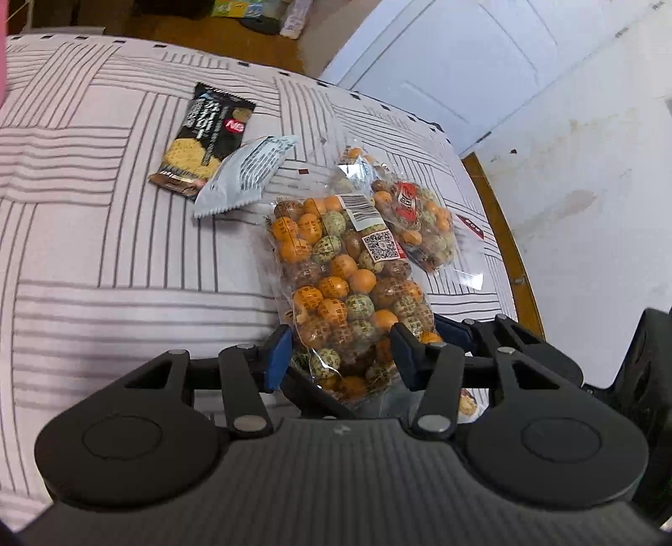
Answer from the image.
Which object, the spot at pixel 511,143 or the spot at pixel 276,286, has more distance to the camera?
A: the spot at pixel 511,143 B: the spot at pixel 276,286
A
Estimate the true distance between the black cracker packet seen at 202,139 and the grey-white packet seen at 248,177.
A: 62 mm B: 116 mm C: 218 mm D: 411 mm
A
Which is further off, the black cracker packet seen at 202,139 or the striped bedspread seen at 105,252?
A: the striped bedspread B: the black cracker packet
B
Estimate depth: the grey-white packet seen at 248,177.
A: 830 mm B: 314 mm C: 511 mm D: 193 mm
D
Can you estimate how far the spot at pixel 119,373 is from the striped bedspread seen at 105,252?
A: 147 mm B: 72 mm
B
